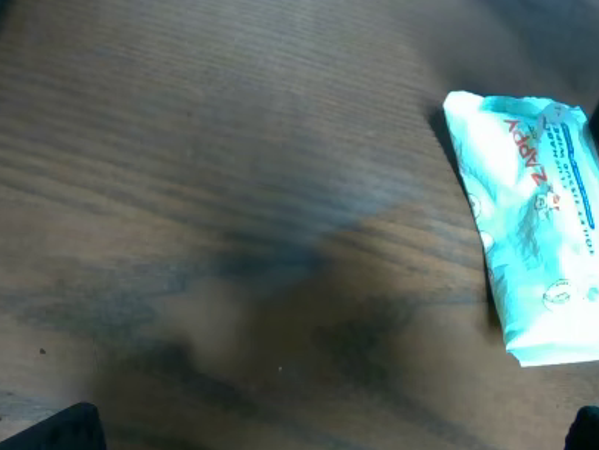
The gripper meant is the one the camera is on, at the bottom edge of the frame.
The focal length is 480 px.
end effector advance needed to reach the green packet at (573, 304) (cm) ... 8.5
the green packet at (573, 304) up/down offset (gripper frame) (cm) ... 2.2 down
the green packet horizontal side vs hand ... right
